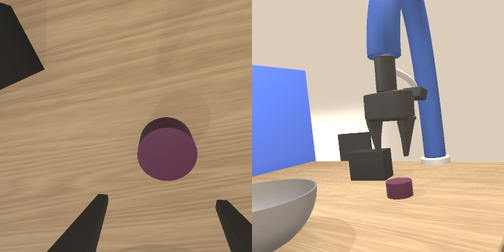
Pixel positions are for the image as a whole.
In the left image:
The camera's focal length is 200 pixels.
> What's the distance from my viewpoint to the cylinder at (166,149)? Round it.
17 cm or so.
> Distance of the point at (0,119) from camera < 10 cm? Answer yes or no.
no
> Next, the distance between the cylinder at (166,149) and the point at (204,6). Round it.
The distance is about 12 cm.
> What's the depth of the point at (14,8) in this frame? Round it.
Depth: 18 cm.
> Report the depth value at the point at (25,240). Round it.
28 cm from the camera.
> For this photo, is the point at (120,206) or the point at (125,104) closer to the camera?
The point at (125,104), I think.
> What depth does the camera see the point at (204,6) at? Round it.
It's roughly 16 cm from the lens.
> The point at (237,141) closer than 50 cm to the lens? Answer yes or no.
yes
